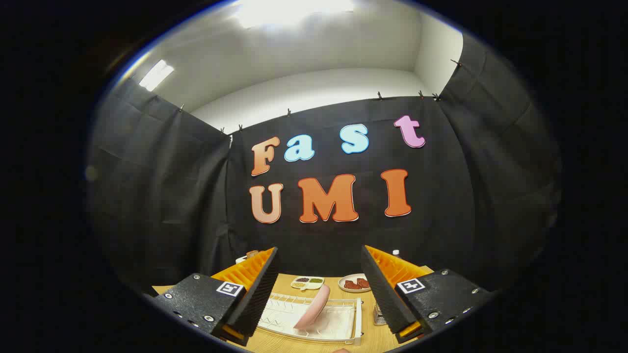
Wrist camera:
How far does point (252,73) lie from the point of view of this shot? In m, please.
Seen from the camera, point (252,73) lies at a depth of 1.445 metres.

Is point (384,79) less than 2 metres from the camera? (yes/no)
yes

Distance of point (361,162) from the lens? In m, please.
The distance from the camera to point (361,162) is 0.901 metres.

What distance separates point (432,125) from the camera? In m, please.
Along the camera's viewing axis, point (432,125) is 0.833 metres out.

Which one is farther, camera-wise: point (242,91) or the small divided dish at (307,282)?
Of point (242,91) and the small divided dish at (307,282), the more remote from the camera is point (242,91).

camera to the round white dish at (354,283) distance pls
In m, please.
Seen from the camera, the round white dish at (354,283) lies at a depth of 0.605 metres.

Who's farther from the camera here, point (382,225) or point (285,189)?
Given point (382,225) and point (285,189), the farther one from the lens is point (285,189).

